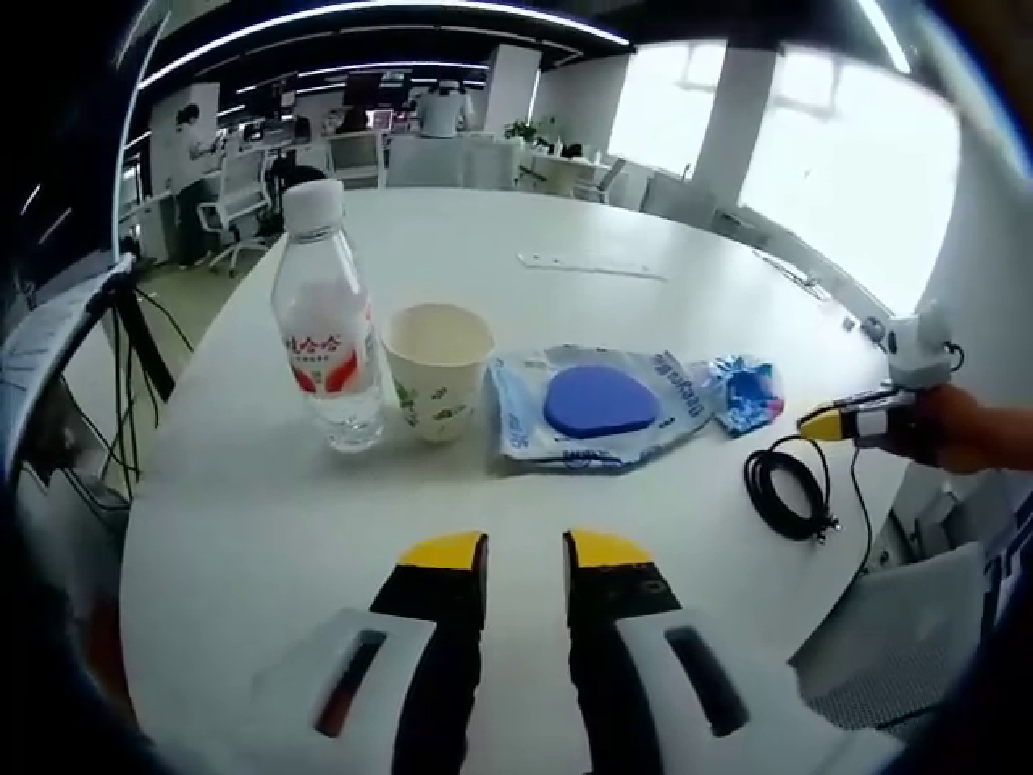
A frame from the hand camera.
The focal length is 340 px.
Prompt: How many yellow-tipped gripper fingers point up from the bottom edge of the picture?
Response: There are two.

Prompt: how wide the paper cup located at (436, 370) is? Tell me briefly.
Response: Roughly 5.9 centimetres.

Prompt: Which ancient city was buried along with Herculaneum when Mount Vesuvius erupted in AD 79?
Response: Pompeii was buried in that eruption.

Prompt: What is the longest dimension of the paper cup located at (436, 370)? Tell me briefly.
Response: Approximately 9.0 centimetres.

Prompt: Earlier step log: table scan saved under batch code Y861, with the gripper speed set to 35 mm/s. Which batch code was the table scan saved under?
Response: It was saved under batch code Y861.

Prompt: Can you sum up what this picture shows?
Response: It is a wide-angle view of a white office table holding a water bottle, a paper cup, a blue and white packet with a blue object on it, a crumpled blue wrapper and a coiled black cable.

